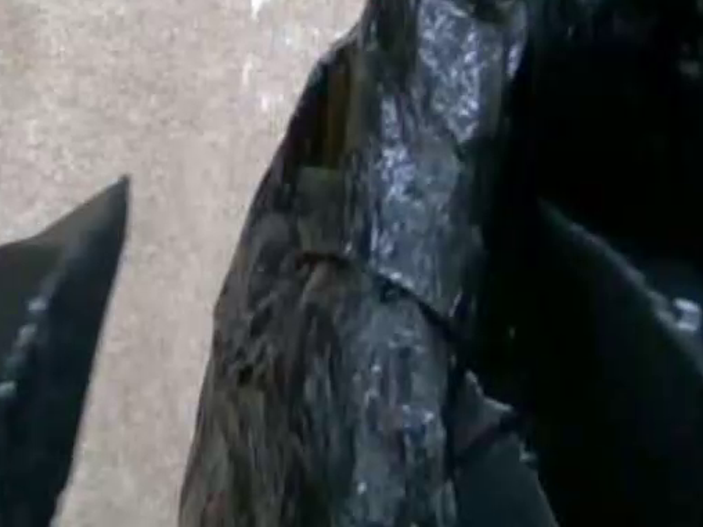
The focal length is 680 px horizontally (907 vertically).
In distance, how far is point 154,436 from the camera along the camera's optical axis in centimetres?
31.7

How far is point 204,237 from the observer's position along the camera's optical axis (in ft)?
1.122

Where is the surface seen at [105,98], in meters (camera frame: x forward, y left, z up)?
(0.341, 0.128, 0.065)

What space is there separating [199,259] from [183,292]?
0.61 inches

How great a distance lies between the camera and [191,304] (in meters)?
0.334

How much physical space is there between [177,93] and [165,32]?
28 millimetres

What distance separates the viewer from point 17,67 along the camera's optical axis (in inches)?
12.97

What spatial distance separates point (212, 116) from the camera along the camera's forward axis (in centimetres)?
35.6

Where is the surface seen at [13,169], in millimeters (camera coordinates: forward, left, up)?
(320, 168, 35)

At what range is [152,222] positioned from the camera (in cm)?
33.6

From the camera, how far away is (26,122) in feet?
1.068

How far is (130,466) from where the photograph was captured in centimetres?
31.1

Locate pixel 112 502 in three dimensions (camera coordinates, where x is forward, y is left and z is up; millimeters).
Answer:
(306, 110, -83)

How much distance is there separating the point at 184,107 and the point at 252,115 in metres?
0.037

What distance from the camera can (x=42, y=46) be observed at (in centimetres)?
33.5
